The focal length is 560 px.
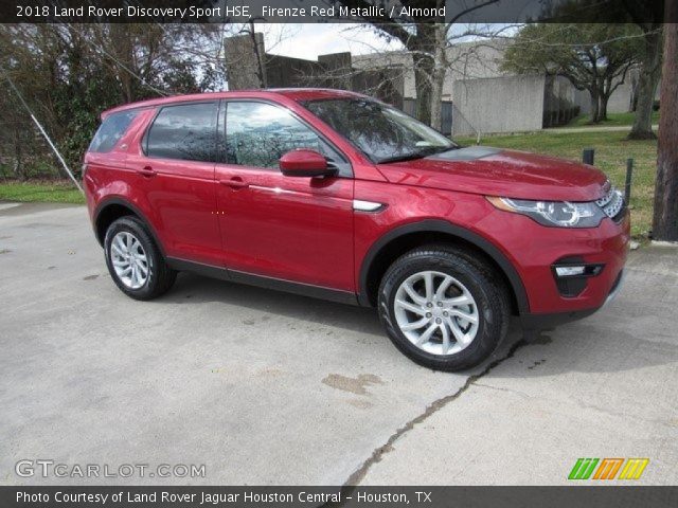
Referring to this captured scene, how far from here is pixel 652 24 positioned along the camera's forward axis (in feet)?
57.9

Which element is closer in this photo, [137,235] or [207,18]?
[137,235]

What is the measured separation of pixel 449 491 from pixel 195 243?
2.86m

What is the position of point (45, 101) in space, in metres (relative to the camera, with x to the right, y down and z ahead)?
(-7.32, -3.81, 13.99)

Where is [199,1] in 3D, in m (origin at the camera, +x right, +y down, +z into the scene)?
(-3.25, -5.90, 13.11)

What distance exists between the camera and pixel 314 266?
385 cm

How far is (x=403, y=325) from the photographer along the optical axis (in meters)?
3.54

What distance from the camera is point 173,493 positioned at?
2537 mm

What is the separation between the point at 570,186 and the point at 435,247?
0.83 meters

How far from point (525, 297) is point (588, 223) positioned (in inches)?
21.1

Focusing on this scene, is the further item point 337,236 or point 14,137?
point 14,137

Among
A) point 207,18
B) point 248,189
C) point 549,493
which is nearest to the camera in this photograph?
point 549,493

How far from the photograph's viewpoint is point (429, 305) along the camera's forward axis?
3.45 meters

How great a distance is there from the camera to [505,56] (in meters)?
19.6

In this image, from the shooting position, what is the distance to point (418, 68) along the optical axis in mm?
10289

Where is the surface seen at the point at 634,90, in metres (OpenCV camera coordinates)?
(22.88, -12.70, 43.56)

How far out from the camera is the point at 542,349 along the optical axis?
3738 mm

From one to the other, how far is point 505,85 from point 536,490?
24.3m

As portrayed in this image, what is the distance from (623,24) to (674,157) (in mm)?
16862

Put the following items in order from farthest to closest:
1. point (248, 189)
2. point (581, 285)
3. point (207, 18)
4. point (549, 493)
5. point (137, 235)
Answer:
point (207, 18) → point (137, 235) → point (248, 189) → point (581, 285) → point (549, 493)

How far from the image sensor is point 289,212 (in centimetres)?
383

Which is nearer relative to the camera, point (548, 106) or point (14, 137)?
point (14, 137)

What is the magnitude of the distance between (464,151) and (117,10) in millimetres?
11402
